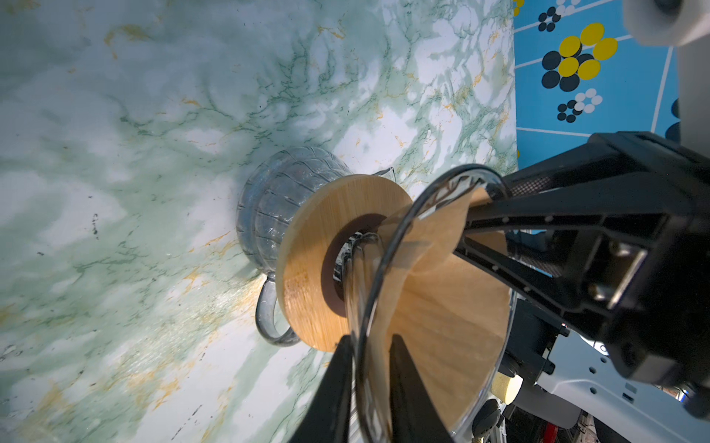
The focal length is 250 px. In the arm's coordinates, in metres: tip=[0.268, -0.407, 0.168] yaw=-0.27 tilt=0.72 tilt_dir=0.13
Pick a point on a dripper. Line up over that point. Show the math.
Dripper: pixel (307, 246)
Where the gripper would land: (313, 296)
Offset right in the image ≈ -0.002 m
Offset up in the image ≈ 0.025 m
Image right, in the arm's axes = (cos(yaw), sin(yaw)) = (cos(-0.27), sin(-0.27)) = (0.964, -0.267)
Image up, in the arm's axes = (-sin(yaw), cos(yaw)) = (0.267, 0.964)
Move = offset right × image right + offset up × image up = -0.002 × (0.964, -0.267) + 0.025 × (0.267, 0.964) = (0.005, 0.025) m
Goal = tip + move = (0.268, -0.407) + (0.005, 0.025) = (0.273, -0.382) m
Length of the move = √(0.005² + 0.025²) = 0.025 m
Lined up before the move (within 0.02 m)? 0.025 ≥ 0.02, so no
